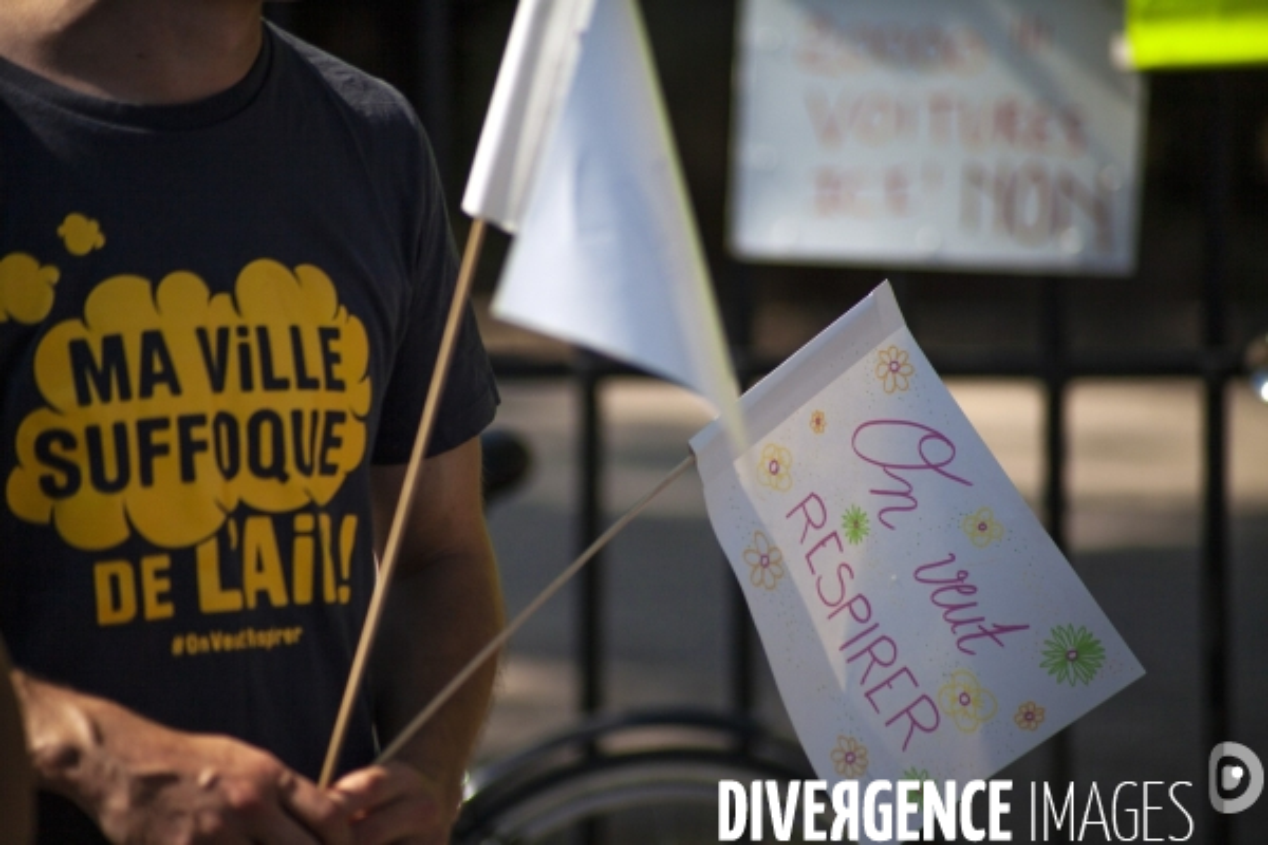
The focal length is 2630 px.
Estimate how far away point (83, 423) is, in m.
1.535
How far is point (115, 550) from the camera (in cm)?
154.3
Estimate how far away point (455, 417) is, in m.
1.757
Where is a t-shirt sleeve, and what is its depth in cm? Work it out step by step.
Pixel: (427, 334)
Edges: (419, 127), (436, 453)
Apparent size = sqrt((436 - 419)**2 + (453 - 127)**2) = 326 px
True size ~ 21.5 cm
Distance from the camera = focal length * true size / apparent size = 2630 * 21.5 / 326 = 173.5 cm
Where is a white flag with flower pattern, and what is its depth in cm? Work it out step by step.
Pixel: (899, 567)
Edges: (785, 364), (1009, 761)
Apparent size = sqrt((1009 - 785)**2 + (761 - 364)**2) = 456 px
True size ~ 28.4 cm
Distance from the camera = focal length * true size / apparent size = 2630 * 28.4 / 456 = 163.8 cm
